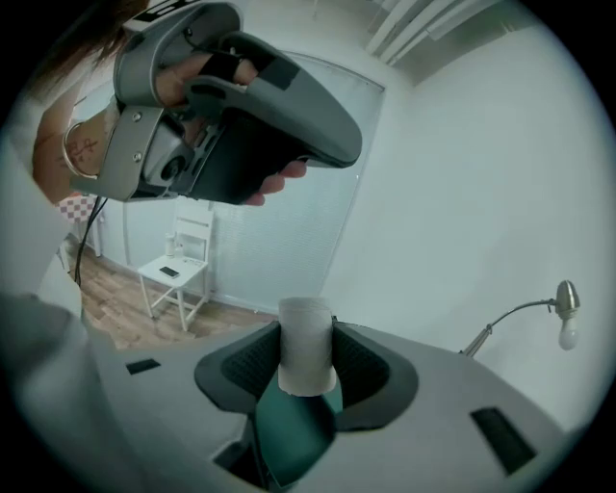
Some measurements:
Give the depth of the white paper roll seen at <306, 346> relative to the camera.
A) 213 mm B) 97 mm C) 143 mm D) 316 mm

B

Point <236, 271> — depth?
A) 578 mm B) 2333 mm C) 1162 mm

C

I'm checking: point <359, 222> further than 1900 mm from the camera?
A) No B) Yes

A

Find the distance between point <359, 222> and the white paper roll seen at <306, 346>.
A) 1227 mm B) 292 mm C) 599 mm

A

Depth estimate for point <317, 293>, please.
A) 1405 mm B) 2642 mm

A

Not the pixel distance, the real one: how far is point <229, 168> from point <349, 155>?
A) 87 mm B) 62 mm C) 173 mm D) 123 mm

A

